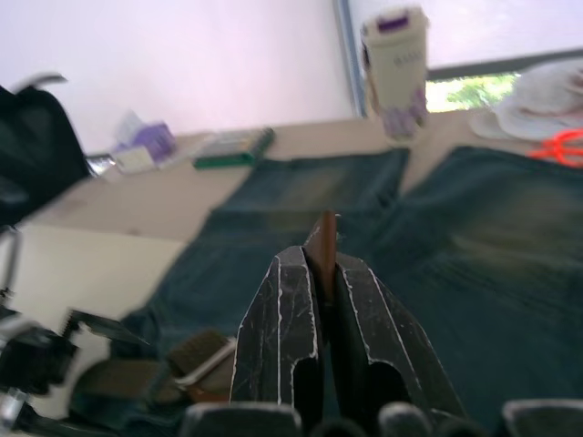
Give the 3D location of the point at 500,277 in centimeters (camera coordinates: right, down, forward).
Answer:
(17.7, 5.1, 29.9)

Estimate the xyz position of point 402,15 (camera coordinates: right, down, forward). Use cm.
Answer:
(14.3, -26.0, 45.4)

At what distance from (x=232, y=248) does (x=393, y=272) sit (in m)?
0.200

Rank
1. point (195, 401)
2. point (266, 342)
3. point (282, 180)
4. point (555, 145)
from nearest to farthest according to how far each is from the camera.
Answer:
point (266, 342), point (195, 401), point (555, 145), point (282, 180)

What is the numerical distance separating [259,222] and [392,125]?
257 millimetres

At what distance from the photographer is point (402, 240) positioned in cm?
34.9

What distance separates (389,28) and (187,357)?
458 mm

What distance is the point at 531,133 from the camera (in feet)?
1.499

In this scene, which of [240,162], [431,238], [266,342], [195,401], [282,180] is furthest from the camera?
[240,162]

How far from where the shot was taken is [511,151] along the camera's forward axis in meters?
0.441

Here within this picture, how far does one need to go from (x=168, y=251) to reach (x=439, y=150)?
1.313 ft

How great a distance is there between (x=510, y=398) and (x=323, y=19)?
83.7cm

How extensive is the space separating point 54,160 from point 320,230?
42.50 inches

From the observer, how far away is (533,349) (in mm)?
254

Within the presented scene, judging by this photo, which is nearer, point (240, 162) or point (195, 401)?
point (195, 401)

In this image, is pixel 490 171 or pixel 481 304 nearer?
pixel 481 304

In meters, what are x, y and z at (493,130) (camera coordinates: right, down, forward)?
(0.282, -0.121, 0.491)

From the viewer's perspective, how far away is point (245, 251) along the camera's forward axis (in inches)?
16.83

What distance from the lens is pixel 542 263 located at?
0.972ft

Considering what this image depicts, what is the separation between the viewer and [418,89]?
0.510m

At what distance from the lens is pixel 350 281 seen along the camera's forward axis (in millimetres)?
75

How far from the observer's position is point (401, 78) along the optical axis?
1.634 feet
